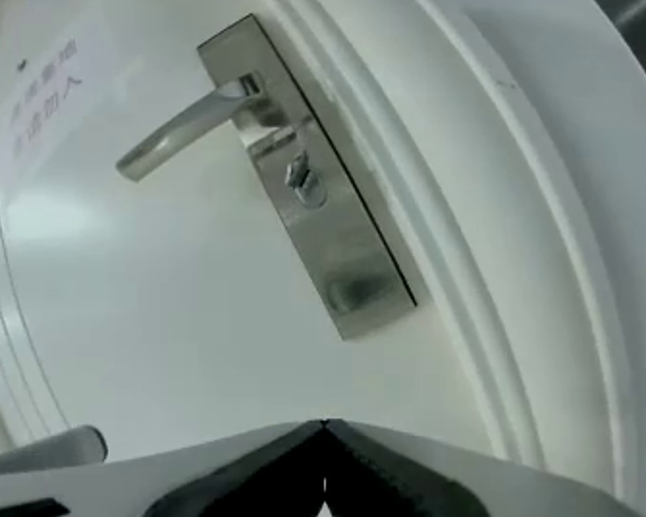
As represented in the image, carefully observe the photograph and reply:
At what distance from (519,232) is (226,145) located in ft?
0.827

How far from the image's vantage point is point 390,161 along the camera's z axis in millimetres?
204

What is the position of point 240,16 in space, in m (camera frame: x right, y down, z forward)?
(-0.085, -0.254, 0.251)

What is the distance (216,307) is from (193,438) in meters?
0.154

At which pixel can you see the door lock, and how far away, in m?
(307, 184), 0.236 m

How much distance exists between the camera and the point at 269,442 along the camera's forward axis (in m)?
0.084

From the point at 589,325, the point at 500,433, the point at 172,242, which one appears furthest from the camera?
the point at 172,242

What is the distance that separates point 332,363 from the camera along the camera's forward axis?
0.242 metres

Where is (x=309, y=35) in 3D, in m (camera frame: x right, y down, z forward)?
(-0.011, -0.186, 0.212)

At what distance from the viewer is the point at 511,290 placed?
0.593 ft

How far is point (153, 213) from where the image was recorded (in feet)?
0.886

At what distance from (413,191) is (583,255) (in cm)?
12.8

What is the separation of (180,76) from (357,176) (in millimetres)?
219

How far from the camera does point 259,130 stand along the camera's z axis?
24.4cm

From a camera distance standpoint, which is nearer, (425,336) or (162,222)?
(425,336)

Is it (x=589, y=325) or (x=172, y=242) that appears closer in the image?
(x=589, y=325)

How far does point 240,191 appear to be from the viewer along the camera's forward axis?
0.834 ft

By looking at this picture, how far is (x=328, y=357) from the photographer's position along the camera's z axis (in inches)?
9.57
